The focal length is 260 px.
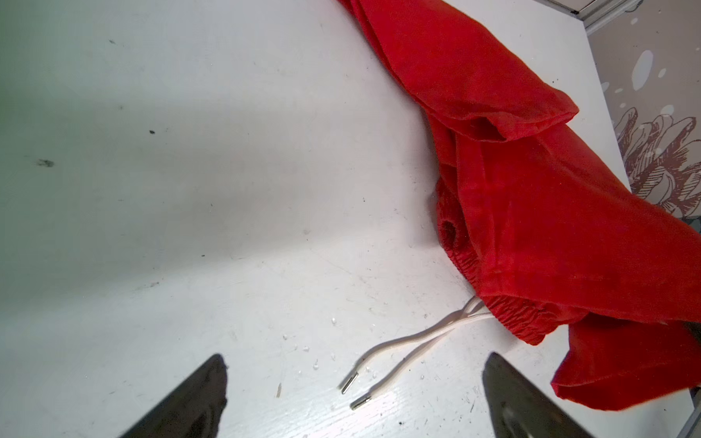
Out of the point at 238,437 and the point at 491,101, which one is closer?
the point at 238,437

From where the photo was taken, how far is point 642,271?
17.6 cm

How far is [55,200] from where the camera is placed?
0.502 ft

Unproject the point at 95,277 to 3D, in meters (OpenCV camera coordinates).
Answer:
(-0.148, 0.032, 0.155)

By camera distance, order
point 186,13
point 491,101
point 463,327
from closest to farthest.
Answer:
point 186,13
point 491,101
point 463,327

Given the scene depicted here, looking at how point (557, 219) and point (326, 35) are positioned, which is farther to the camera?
point (326, 35)

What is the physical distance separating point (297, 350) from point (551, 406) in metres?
0.163

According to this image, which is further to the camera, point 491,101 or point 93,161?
point 491,101

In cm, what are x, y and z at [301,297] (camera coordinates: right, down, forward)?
(-3.7, 5.6, 20.3)

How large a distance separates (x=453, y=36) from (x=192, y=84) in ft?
0.798

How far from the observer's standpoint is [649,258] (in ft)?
0.582

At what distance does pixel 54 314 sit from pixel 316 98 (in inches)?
8.58

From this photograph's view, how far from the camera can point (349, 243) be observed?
0.743 feet

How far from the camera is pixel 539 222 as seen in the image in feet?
0.676

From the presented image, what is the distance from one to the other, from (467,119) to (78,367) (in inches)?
11.94

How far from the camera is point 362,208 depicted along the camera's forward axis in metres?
0.237

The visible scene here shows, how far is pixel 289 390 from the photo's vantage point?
189 millimetres

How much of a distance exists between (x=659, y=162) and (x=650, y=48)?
0.206m

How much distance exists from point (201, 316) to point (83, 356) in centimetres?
5.7

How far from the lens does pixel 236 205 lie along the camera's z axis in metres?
0.193

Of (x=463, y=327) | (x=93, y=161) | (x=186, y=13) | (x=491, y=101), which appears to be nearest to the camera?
(x=93, y=161)

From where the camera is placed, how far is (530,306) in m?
0.237

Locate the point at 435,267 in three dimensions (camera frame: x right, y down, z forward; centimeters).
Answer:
(8.6, 4.5, 26.3)
